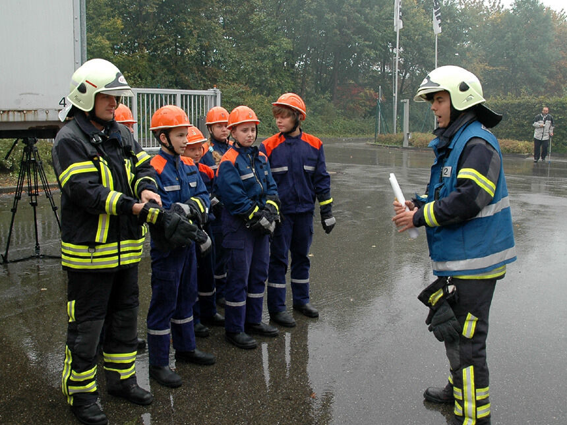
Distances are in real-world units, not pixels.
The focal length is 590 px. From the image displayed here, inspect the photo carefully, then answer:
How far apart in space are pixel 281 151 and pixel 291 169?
0.60 feet

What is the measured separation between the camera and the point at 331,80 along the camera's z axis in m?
48.2

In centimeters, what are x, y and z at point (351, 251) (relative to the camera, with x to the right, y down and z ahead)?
(92, 53, 798)

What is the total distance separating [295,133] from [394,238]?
12.5 ft

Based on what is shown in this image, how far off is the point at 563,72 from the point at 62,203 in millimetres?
59924

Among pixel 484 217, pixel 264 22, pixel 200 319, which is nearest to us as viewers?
pixel 484 217

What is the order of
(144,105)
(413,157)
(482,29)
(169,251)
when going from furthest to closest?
1. (482,29)
2. (413,157)
3. (144,105)
4. (169,251)

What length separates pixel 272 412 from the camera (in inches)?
148

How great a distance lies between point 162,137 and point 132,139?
1.49 feet

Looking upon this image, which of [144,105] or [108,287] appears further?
[144,105]

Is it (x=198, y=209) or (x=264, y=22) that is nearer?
(x=198, y=209)

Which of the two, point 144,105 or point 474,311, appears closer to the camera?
point 474,311

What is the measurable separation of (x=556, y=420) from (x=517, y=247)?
4917mm

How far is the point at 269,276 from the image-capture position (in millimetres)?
5491

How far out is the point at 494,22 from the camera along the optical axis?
53.1 metres

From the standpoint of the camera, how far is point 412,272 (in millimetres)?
7066

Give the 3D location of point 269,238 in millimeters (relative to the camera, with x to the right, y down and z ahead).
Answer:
(-119, 225, 5129)

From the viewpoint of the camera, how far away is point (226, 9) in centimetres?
3424

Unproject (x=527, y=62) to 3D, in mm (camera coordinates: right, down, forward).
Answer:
(21034, -12982, 51485)

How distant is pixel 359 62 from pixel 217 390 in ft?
154

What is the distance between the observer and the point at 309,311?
555 centimetres

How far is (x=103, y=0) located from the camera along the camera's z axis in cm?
2515

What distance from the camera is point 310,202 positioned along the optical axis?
5484 millimetres
